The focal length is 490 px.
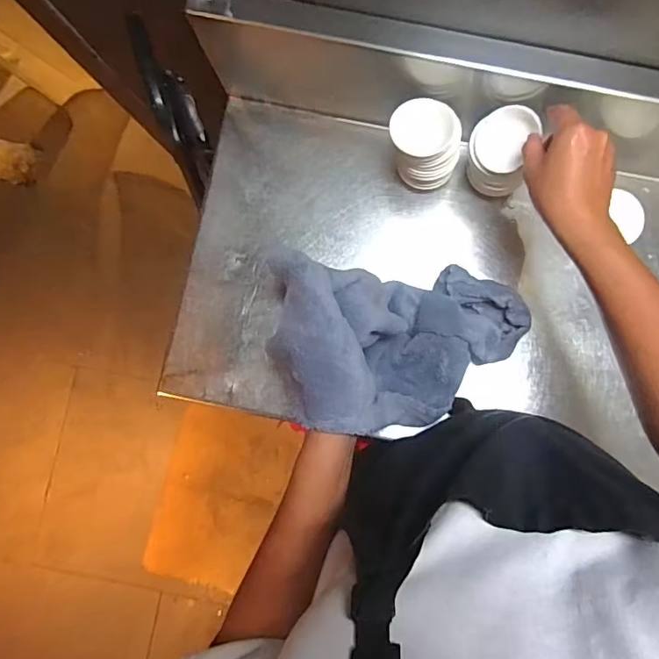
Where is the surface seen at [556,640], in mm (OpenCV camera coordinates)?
(113, 154, 232)

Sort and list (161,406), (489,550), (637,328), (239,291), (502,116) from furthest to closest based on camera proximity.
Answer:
(161,406), (239,291), (502,116), (637,328), (489,550)

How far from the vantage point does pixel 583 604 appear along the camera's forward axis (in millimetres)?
247

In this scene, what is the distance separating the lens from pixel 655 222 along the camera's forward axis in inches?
23.77

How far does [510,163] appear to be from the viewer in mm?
536

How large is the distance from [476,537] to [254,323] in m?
0.420

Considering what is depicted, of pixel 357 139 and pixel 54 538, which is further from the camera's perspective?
pixel 54 538

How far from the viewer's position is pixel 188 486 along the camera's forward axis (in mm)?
1552

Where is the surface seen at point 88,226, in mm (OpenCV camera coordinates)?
(-748, -324, 1663)

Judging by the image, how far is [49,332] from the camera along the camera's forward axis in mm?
1686

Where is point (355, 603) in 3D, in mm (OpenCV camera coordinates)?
(15, 146, 261)

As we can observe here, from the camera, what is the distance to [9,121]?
5.560 feet

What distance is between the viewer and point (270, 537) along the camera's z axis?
1.475ft

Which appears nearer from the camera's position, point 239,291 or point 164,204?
point 239,291

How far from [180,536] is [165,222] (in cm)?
99.9

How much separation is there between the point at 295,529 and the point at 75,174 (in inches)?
63.46

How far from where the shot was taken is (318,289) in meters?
0.459

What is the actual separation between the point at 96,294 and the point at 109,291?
4.3cm

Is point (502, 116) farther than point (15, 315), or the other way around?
point (15, 315)

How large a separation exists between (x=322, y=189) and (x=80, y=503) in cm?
147.5

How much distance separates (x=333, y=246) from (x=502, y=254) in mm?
222

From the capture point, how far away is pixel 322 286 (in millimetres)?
463

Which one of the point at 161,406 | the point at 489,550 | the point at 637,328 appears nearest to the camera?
the point at 489,550
